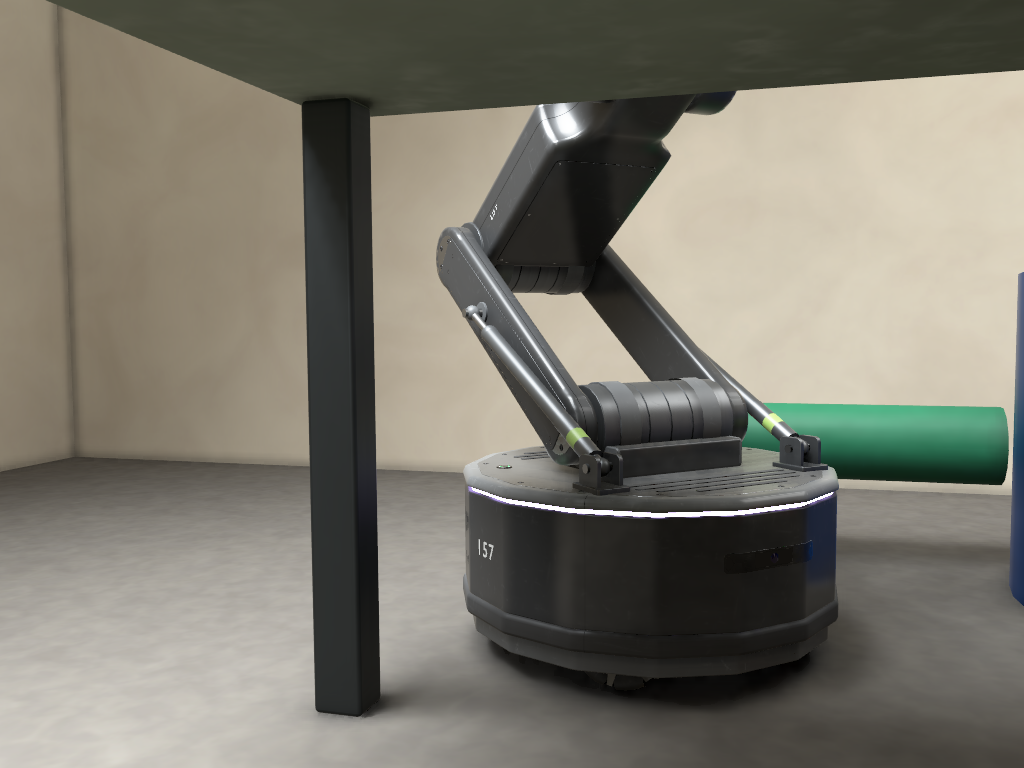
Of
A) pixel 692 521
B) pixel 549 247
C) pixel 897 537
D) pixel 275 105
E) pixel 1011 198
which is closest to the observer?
pixel 692 521

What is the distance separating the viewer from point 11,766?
100.4 centimetres

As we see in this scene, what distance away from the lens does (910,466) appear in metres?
1.723

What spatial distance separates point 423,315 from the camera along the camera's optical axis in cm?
284.3

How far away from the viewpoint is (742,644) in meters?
1.135

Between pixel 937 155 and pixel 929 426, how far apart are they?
101.2 cm

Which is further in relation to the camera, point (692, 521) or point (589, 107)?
point (589, 107)

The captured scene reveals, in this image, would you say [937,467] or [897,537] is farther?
[897,537]

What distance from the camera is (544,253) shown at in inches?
62.04

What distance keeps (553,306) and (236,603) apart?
55.57 inches

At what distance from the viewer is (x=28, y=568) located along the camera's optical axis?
5.891 ft

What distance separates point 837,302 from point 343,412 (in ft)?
5.814

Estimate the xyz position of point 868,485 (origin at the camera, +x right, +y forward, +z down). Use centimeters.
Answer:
(92.4, 252.4, 26.3)

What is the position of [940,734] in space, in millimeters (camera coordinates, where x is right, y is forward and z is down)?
(467, 1062, 382)

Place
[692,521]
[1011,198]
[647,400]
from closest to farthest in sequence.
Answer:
1. [692,521]
2. [647,400]
3. [1011,198]

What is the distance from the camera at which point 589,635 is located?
1.146m

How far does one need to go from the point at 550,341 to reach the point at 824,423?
1095 millimetres

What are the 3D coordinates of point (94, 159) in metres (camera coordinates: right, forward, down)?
(-1.341, 3.128, -0.721)

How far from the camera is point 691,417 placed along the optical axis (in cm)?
133.4

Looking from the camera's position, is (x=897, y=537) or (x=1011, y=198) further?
(x=1011, y=198)

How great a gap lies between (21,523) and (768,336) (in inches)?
73.71

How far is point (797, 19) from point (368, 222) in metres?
0.523

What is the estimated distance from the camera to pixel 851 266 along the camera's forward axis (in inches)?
98.36
